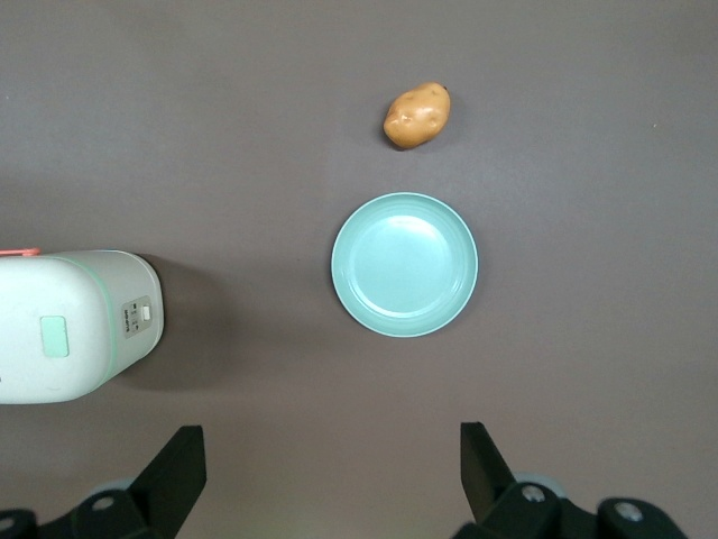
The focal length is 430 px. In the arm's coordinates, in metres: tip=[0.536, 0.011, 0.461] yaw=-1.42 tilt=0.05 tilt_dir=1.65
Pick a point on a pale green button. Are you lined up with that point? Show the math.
Pale green button: at (53, 326)
Going straight down, the gripper lands at: (374, 267)
Error right in the picture ≈ -0.332 m
Error up in the picture ≈ -0.035 m
Picture right, in the arm's axes = (cos(yaw), sin(yaw)) = (cos(-1.42), sin(-1.42)) = (0.150, -0.989)
Picture up, in the arm's axes = (-sin(yaw), cos(yaw)) = (0.989, 0.150)
Move = error right × picture right + error up × picture up = -0.332 × (0.150, -0.989) + (-0.035) × (0.989, 0.150) = (-0.084, 0.323) m
Target = tip + move = (0.536, 0.011) + (-0.084, 0.323) = (0.452, 0.334) m
Distance to move = √((-0.084)² + 0.323²) = 0.334 m
Lined up (within 0.02 m)? 0.334 ≥ 0.02, so no
